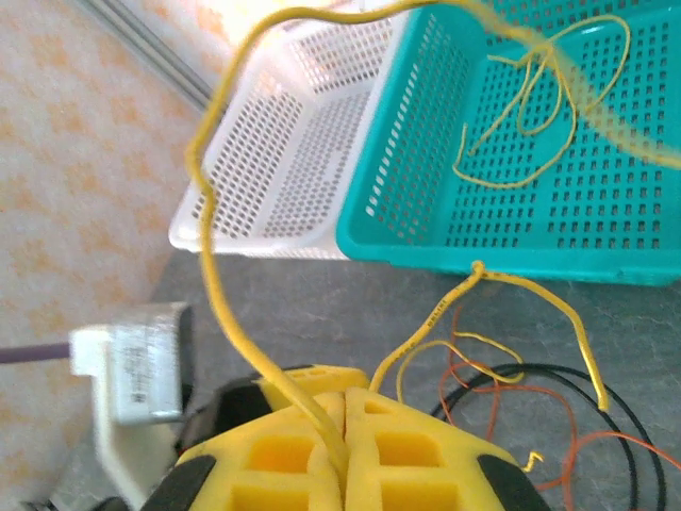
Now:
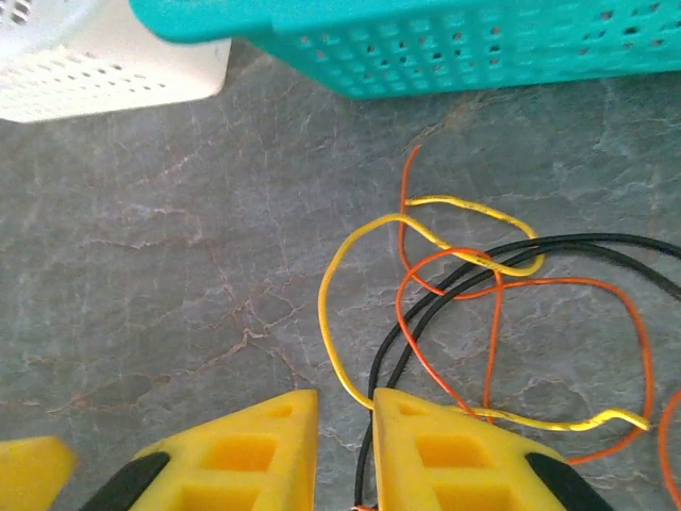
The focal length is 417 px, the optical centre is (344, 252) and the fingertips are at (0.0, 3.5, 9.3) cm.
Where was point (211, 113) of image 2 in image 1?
[355, 267]
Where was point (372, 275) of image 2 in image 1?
[432, 372]
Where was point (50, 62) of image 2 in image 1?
[294, 250]
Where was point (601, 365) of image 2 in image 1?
[550, 440]
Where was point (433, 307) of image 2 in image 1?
[461, 393]
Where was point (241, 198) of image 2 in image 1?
[366, 318]
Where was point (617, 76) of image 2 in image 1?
[572, 281]
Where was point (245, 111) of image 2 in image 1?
[375, 268]
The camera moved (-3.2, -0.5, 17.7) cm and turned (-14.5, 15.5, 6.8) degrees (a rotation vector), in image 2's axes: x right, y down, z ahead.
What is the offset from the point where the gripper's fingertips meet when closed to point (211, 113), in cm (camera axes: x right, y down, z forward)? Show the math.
Match in image 1: (355, 267)
Lens distortion: small
With the camera's turn undone = (355, 267) rotated by (14.5, -15.5, -6.8) degrees = (234, 164)
Parallax in y = 164 - 113 = 51 px
Pixels from centre = 164 - 252 = -88 px
Depth = (focal length × move down - pixels from centre × move ahead) / parallax = (417 × (-0.5) - (-88) × 17.7) / 51 = (-208.5 - (-1557.6)) / 51 = 1349.1 / 51 = 26.5 cm
Right of the camera = (x - centre x) × depth / focal length = (211 - 344) × 26.5 / 417 = -8.5 cm
Down from the camera = (y - centre y) × depth / focal length = (113 - 252) × 26.5 / 417 = -8.8 cm
Offset = (right, down, depth) - fingertips = (-8.5, -8.8, 26.5) - (0.0, 3.5, 9.3) = (-8.5, -12.3, 17.2) cm
Would closing now pinch that exact spot? no
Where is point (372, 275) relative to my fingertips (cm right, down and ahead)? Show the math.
Match in image 1: (432, 372)
Lens distortion: small
With the camera's turn undone = (432, 372) rotated by (14.5, -15.5, -6.8) degrees = (323, 258)
Parallax in x = 323 - 372 = -49 px
Pixels from centre = 323 - 344 = -21 px
Depth = (focal length × move right - pixels from centre × move ahead) / parallax = (417 × (-3.2) - (-21) × 17.7) / (-49) = (-1334.4 - (-371.7)) / (-49) = -962.7 / (-49) = 19.6 cm
Right of the camera = (x - centre x) × depth / focal length = (372 - 344) × 19.6 / 417 = 1.3 cm
Down from the camera = (y - centre y) × depth / focal length = (275 - 252) × 19.6 / 417 = 1.1 cm
Offset = (right, down, depth) - fingertips = (1.3, 1.1, 19.6) - (0.0, 3.5, 9.3) = (1.3, -2.4, 10.3) cm
Would closing now pinch that exact spot? no
